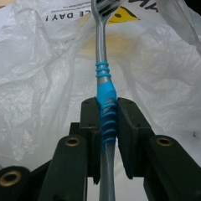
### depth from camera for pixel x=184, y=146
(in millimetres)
268 mm

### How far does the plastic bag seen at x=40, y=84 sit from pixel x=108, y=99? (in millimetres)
100 mm

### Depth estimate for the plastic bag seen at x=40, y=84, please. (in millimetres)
171 mm

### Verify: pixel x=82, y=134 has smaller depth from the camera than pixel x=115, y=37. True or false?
true

